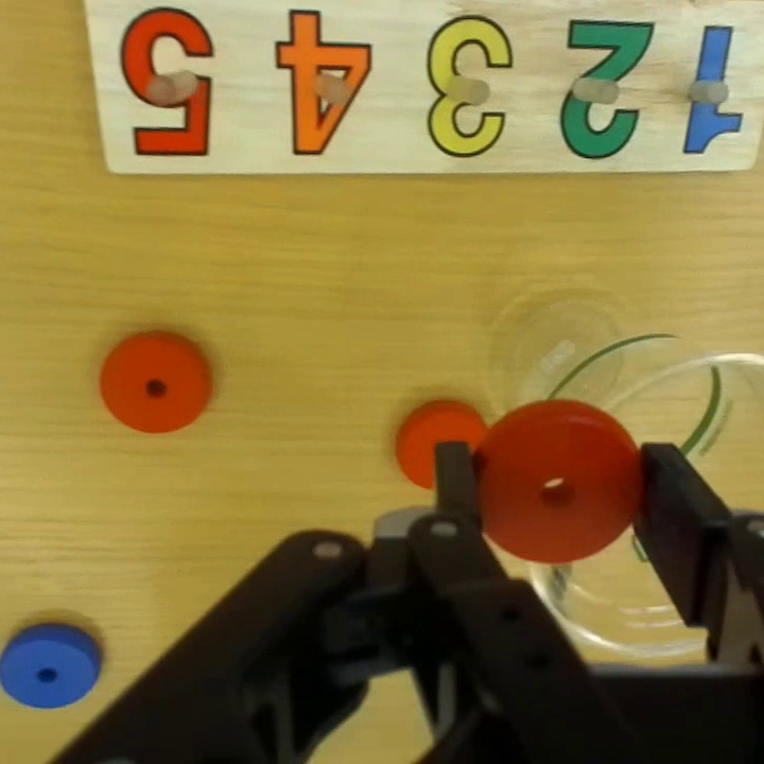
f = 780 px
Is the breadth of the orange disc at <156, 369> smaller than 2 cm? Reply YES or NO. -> NO.
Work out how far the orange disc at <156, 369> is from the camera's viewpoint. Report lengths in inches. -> About 10.6 in from the camera.
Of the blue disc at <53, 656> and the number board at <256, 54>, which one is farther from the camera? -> The blue disc is the more distant one.
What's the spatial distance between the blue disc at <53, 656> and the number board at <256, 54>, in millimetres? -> approx 242 mm
